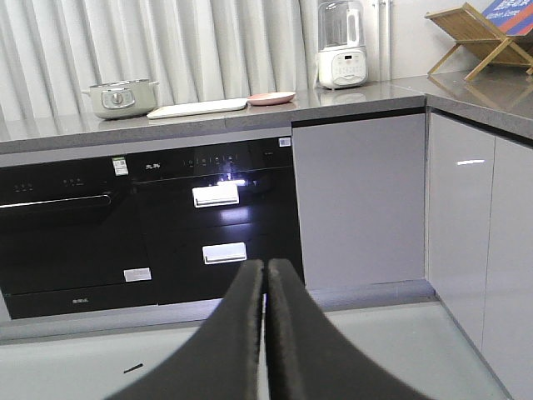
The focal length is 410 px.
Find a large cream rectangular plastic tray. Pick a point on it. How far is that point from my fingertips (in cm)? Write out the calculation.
Where the fingertips would meet: at (266, 290), depth ≈ 12.0 cm
Large cream rectangular plastic tray: at (204, 107), depth ≈ 165.6 cm
Forward = object depth - fingertip depth = 165.6 - 12.0 = 153.6 cm
Right of the fingertips ≈ -24.8 cm
Down from the fingertips ≈ -34.7 cm
Straight-line distance = √(forward² + right² + down²) = √(153.6² + (-24.8)² + (-34.7)²) = 159.4 cm
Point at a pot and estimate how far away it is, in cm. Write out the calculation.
Location: (122, 99)
Opposite edges: (92, 103), (154, 94)
Span in pixels = √((154 - 92)² + (103 - 94)²) = 63 px
Actual span ≈ 24.2 cm
Depth = focal length · actual span / span in pixels = 410 · 24.2 / 63 = 157.5 cm
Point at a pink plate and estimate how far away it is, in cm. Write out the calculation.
Location: (276, 97)
Opposite edges: (248, 101), (293, 96)
Span in pixels = √((293 - 248)² + (101 - 96)²) = 45 px
Actual span ≈ 17.5 cm
Depth = focal length · actual span / span in pixels = 410 · 17.5 / 45 = 159.4 cm
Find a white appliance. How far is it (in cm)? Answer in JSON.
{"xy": [343, 68], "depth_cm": 177.4}
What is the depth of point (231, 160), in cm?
147.4
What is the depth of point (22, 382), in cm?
148.0
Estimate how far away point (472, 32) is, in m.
1.647
